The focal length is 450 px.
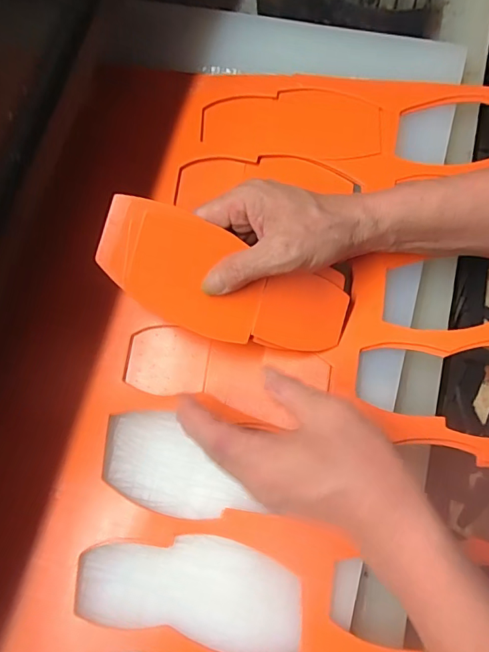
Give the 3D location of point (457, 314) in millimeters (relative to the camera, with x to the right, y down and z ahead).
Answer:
(189, -10, 398)

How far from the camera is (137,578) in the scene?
326 mm

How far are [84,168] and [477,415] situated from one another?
45.6 centimetres

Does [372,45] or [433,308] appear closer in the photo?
[433,308]

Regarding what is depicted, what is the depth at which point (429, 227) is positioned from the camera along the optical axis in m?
0.318

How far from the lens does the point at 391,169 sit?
1.291 feet

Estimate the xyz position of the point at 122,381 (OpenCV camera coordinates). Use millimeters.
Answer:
(-98, 44, 360)

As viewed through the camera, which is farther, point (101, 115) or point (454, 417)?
point (101, 115)

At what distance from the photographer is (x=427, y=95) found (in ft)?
1.329

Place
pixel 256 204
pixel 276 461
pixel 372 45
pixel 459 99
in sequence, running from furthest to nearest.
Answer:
pixel 372 45, pixel 459 99, pixel 256 204, pixel 276 461

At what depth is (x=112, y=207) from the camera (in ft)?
1.052

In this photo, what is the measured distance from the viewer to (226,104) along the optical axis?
1.387 feet

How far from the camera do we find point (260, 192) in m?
0.308

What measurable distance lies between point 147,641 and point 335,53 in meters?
0.548

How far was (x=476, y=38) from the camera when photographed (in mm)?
451

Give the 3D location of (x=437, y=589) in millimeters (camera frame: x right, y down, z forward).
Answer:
(92, 126, 215)

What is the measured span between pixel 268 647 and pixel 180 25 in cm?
57.9

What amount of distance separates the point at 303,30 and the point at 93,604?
54.5cm

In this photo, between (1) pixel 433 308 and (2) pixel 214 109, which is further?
(2) pixel 214 109

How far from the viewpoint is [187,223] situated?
315mm

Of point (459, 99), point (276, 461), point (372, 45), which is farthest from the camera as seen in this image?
point (372, 45)

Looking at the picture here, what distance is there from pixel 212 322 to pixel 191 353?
0.052 m

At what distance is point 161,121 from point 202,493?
363mm
